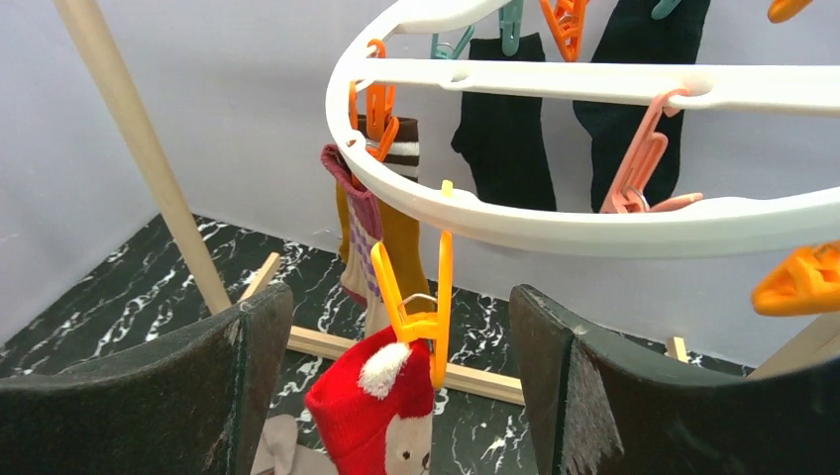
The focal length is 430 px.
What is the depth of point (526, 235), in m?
0.144
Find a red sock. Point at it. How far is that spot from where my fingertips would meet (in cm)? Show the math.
Where the fingertips would meet: pixel (398, 292), depth ≈ 14.9 cm
Red sock: pixel (371, 395), depth ≈ 14.5 cm
Ahead = object depth - fingertip depth = 14.5 - 14.9 = -0.4 cm
Right of the fingertips ≈ -0.9 cm
Down from the fingertips ≈ 3.4 cm
Total distance = √(ahead² + right² + down²) = √((-0.4)² + (-0.9)² + 3.4²) = 3.5 cm
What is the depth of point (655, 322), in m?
0.589
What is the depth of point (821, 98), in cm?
12.8
